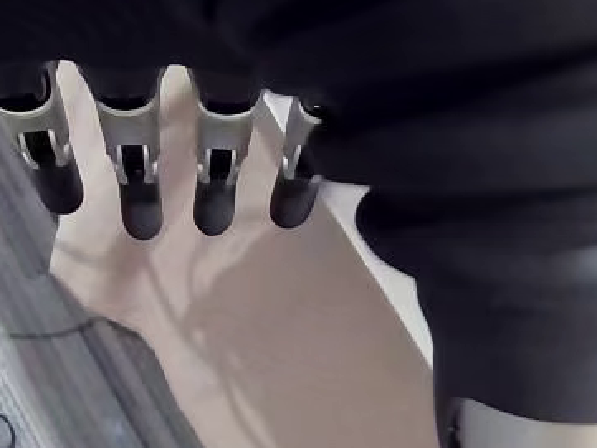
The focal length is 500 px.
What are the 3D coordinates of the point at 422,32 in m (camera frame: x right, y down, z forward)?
(0.011, -0.017, 0.051)

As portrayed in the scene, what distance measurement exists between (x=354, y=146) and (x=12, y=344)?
641 millimetres

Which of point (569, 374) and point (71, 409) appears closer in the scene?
point (569, 374)

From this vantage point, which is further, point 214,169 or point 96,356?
point 96,356

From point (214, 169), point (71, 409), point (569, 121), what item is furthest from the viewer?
point (71, 409)

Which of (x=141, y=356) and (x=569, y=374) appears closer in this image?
(x=569, y=374)

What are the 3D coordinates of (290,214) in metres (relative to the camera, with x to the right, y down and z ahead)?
(-0.003, -0.003, 0.165)

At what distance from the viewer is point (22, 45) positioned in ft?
0.253

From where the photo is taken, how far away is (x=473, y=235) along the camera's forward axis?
6.0cm

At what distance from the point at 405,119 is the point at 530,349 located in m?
0.031

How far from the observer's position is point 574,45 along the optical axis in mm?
47

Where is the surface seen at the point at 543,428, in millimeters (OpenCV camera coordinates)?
(33, 28, 69)

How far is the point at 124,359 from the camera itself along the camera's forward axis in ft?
2.028

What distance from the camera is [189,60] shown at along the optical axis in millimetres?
80

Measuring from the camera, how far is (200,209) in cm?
18.2

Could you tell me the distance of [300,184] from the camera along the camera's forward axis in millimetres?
152

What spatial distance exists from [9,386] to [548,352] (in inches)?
25.38

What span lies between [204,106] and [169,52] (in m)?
0.069

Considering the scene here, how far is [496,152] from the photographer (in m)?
0.053

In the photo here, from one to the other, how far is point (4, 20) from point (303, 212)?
0.106 meters

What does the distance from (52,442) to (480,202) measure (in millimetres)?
639

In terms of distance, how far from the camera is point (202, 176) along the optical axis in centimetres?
17.2

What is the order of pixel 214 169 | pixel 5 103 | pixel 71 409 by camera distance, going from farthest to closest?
pixel 71 409, pixel 214 169, pixel 5 103
